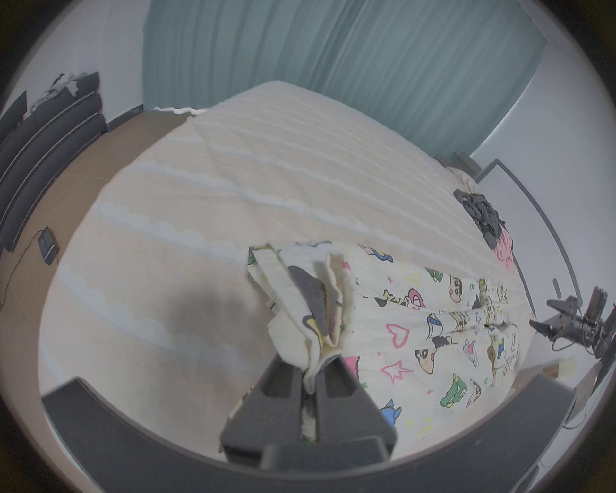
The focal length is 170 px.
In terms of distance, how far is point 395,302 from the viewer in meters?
0.142

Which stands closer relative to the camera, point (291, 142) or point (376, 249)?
point (376, 249)

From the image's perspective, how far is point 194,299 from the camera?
0.101 meters

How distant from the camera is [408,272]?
0.170 metres

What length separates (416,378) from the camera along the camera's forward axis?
0.355 ft

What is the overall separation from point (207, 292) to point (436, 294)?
244 mm

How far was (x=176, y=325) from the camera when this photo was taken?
87 mm

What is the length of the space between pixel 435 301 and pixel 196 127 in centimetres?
43.9

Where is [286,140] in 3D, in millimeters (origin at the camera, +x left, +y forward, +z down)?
(35, 266, -190)

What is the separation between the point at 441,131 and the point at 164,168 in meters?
2.005

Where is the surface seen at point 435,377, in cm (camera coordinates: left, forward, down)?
(-12.9, 11.3, 13.1)

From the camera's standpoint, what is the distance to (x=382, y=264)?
6.35 inches

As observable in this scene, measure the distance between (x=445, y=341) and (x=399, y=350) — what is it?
0.082 metres

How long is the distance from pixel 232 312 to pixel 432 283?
0.222 meters

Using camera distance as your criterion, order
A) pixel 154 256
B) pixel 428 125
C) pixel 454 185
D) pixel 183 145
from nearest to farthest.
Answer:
1. pixel 154 256
2. pixel 183 145
3. pixel 454 185
4. pixel 428 125

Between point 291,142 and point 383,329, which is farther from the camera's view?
point 291,142

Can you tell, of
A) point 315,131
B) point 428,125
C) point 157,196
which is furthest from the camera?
point 428,125

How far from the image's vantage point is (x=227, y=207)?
5.95 inches

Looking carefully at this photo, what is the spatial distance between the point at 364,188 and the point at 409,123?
1519mm

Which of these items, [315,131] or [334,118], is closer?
[315,131]

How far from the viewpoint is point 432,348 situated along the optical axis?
0.431 ft

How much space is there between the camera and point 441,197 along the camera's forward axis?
458 mm

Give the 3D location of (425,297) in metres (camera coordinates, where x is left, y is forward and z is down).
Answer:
(-0.137, 0.163, 0.058)
